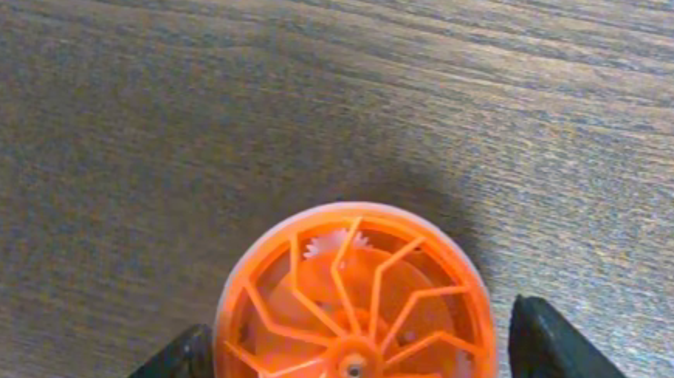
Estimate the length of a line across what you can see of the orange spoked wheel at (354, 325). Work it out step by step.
Physical size ≈ 4.9 cm
Edges: (216, 325), (491, 325)
Size in the image = 491 − 216 = 275 px
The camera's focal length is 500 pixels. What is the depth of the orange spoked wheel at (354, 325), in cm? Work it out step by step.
Depth = focal length × physical size ÷ size in the image = 500 × 4.9 ÷ 275 = 8.9 cm
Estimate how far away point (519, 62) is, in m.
0.117
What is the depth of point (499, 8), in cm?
11.9
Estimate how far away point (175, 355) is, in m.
0.077
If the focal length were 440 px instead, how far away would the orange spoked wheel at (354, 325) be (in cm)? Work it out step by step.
Depth = focal length × physical size ÷ size in the image = 440 × 4.9 ÷ 275 = 7.8 cm
